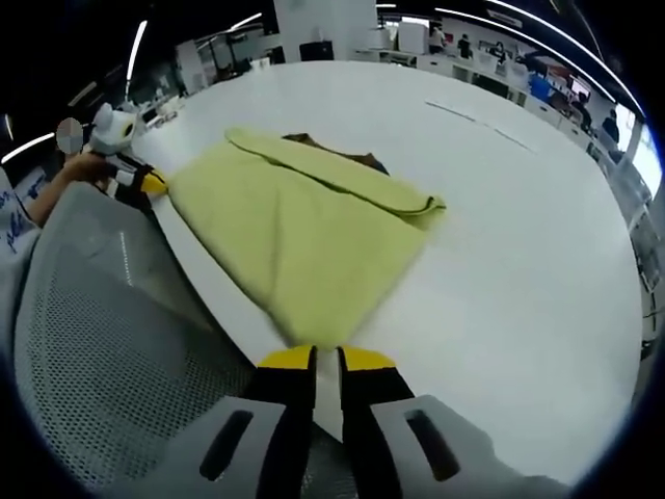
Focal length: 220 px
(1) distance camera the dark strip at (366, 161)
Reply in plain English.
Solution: I'd estimate 24.4 cm.
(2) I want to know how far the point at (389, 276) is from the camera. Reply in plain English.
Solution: Estimated at 15.8 cm.
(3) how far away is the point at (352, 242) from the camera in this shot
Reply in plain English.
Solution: It's about 17.7 cm away.
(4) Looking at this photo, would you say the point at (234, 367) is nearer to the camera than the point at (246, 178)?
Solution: yes
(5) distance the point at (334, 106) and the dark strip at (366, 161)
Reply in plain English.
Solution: 25.5 cm or so.
